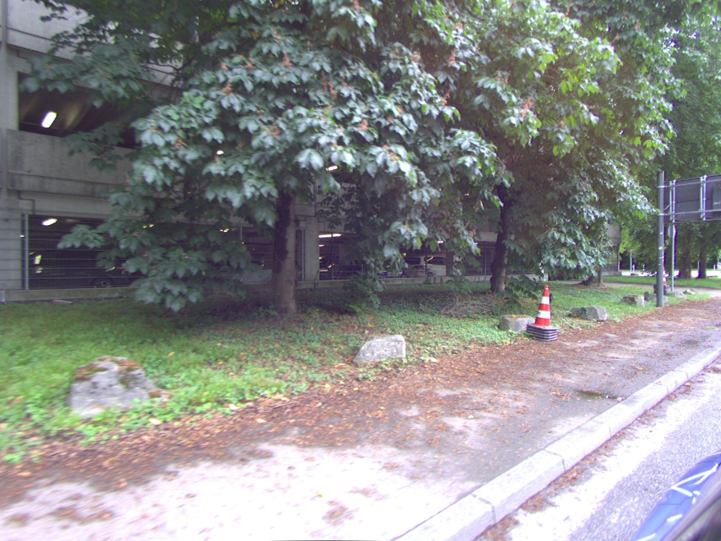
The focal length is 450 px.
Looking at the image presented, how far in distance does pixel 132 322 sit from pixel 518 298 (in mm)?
10136

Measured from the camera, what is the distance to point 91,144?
5.34 m

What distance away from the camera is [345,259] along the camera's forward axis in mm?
7134

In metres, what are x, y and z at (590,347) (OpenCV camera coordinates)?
(3.72, 1.20, 7.61)

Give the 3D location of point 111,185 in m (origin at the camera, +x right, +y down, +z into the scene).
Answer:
(-3.32, -1.09, 5.73)

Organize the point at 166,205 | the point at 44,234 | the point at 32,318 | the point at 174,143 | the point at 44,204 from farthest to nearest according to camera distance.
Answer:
the point at 44,234, the point at 44,204, the point at 32,318, the point at 166,205, the point at 174,143

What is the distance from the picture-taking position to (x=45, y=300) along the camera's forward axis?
8926mm

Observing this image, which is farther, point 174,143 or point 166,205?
point 166,205

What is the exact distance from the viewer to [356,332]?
24.1 ft

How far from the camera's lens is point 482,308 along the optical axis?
1056 cm

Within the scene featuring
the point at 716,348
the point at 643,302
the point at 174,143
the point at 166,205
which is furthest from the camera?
the point at 643,302

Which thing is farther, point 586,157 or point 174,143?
point 586,157

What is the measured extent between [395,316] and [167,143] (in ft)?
18.5

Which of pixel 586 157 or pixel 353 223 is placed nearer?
pixel 353 223

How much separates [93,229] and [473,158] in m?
4.57

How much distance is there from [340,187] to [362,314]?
16.1 ft

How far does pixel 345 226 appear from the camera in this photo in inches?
282

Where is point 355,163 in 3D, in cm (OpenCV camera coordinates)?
(-5, -87, 376)

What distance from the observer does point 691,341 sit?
8399 mm

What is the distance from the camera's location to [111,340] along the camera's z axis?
5.42 meters

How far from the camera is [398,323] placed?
8280 millimetres

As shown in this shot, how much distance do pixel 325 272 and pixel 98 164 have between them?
9.40m

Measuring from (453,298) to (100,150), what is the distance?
9122 mm
